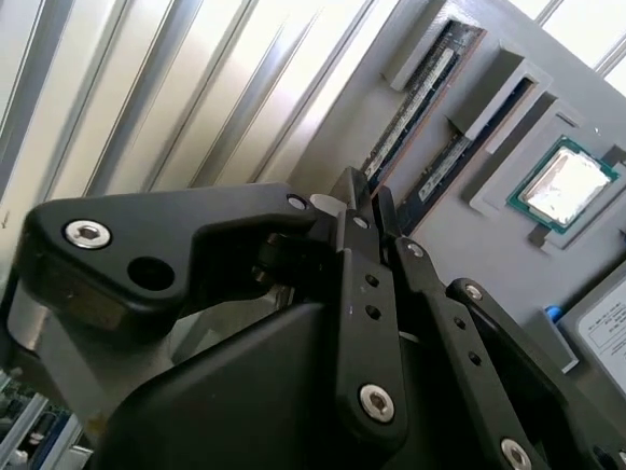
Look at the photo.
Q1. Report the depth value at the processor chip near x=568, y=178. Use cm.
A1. Close to 18.8 cm.

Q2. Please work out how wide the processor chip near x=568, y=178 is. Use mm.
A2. Around 36 mm across.

